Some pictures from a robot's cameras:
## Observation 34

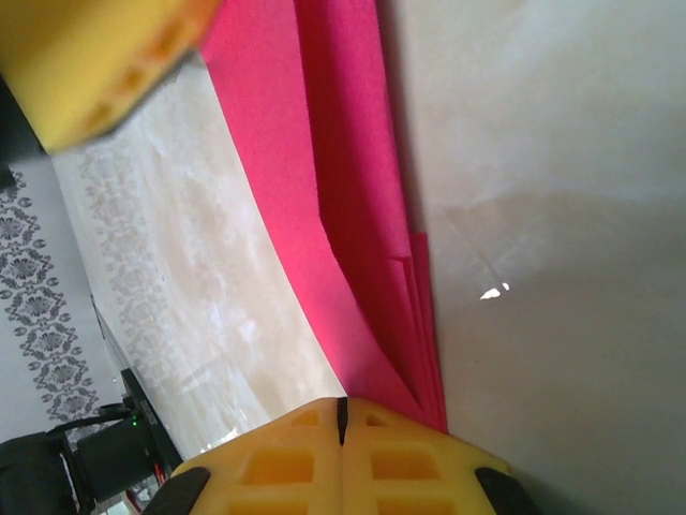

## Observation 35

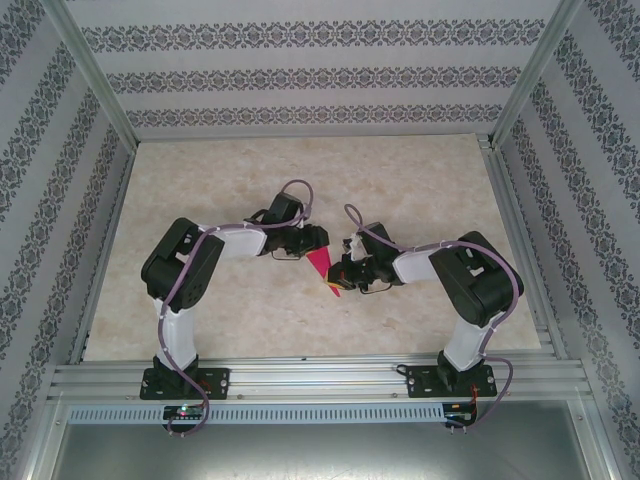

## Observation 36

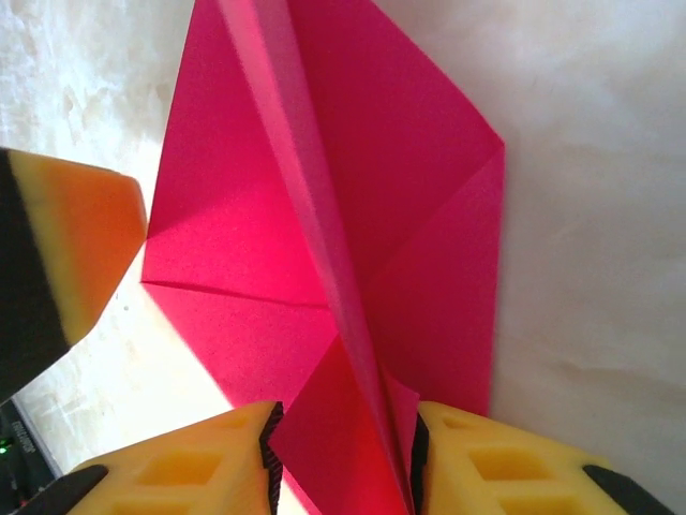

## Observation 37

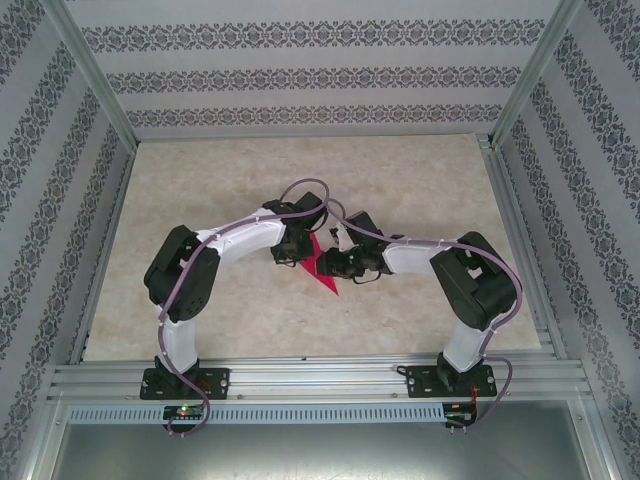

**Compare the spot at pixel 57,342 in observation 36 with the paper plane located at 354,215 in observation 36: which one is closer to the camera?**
Of the spot at pixel 57,342 in observation 36 and the paper plane located at 354,215 in observation 36, the camera is closer to the spot at pixel 57,342 in observation 36.

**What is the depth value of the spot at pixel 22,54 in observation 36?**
The spot at pixel 22,54 in observation 36 is at a depth of 0.248 metres.

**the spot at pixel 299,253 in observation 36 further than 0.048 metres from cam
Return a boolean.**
True

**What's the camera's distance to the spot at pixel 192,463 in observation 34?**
The scene depth at the spot at pixel 192,463 in observation 34 is 0.065 metres.

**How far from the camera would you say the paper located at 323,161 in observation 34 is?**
The paper located at 323,161 in observation 34 is at a depth of 0.073 metres.

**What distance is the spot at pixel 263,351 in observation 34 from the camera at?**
Along the camera's viewing axis, the spot at pixel 263,351 in observation 34 is 0.132 metres out.

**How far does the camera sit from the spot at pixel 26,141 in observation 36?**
The picture puts the spot at pixel 26,141 in observation 36 at a depth of 0.266 metres.

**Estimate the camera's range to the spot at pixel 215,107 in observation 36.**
Seen from the camera, the spot at pixel 215,107 in observation 36 lies at a depth of 0.121 metres.

